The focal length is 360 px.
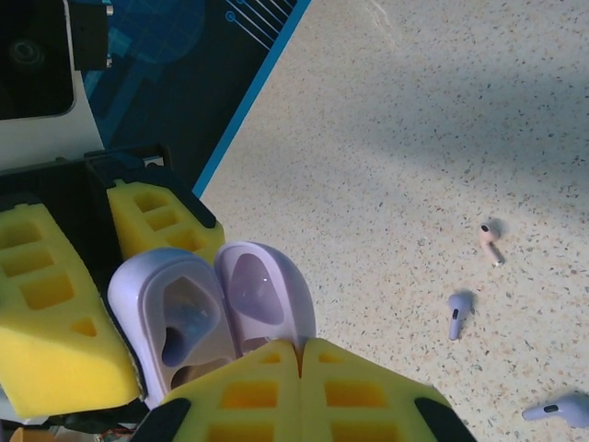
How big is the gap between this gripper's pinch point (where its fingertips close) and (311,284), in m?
0.297

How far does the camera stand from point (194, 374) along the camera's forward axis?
0.289 feet

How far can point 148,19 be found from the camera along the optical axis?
59.9 centimetres

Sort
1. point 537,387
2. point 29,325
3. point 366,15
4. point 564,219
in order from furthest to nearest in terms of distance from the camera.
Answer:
point 366,15
point 564,219
point 537,387
point 29,325

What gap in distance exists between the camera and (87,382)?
81 millimetres

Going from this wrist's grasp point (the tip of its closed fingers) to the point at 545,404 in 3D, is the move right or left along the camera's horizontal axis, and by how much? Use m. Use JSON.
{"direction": "right", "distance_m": 0.147}

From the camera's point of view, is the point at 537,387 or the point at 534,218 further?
the point at 534,218

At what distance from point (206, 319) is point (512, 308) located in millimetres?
232

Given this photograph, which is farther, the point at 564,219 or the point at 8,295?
the point at 564,219

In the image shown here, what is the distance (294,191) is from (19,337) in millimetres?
401

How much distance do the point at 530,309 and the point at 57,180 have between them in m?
0.273

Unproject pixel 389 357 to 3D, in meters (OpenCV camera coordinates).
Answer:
(0.077, 0.109, 0.293)

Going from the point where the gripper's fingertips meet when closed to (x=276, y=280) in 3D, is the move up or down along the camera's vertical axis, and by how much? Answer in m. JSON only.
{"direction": "up", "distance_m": 0.021}

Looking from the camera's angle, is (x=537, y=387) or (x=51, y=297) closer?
(x=51, y=297)

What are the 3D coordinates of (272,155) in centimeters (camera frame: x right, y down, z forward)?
(-3.5, -10.5, 54.5)

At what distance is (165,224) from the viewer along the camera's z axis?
0.119 meters

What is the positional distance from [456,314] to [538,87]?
0.636 feet

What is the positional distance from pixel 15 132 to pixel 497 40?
0.378m

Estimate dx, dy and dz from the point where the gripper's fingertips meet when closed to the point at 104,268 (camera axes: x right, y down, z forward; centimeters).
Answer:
(-8.0, -1.7, 5.4)

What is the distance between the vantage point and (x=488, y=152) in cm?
29.8

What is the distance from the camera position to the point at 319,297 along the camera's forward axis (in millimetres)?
372

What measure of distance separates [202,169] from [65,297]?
676 mm

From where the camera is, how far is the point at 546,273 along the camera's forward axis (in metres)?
0.237

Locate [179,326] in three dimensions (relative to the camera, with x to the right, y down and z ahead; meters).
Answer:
(-0.027, 0.024, 0.085)

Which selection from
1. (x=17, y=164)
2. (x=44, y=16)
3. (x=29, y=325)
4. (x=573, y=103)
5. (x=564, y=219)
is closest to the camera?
(x=29, y=325)

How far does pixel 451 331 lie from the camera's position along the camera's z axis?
25.9cm

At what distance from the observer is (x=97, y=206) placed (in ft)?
0.449
